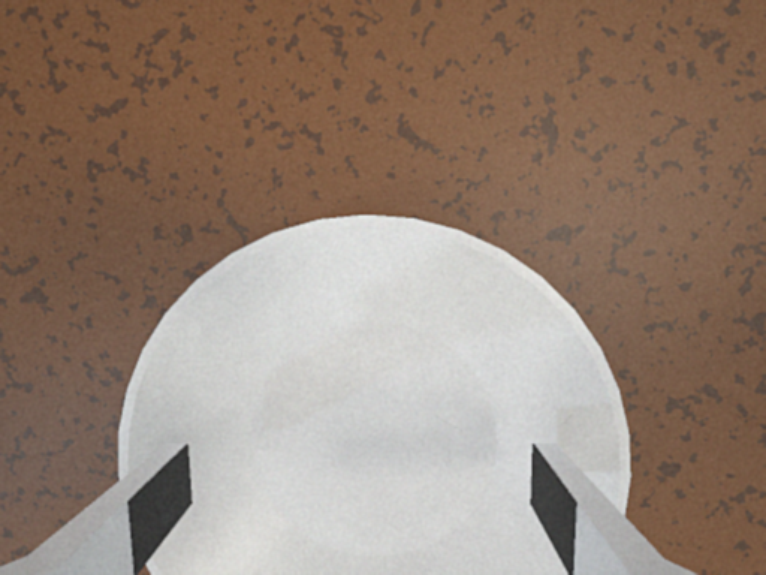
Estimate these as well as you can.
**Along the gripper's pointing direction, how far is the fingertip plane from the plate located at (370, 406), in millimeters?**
Roughly 22 mm.

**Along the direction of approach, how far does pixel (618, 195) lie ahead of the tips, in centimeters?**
Roughly 2.6 cm.

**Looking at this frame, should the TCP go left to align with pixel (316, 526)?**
Yes.

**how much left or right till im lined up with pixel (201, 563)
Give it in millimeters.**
Left by 55 mm.

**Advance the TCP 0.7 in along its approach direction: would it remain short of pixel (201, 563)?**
No.

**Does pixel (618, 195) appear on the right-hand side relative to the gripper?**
Yes.

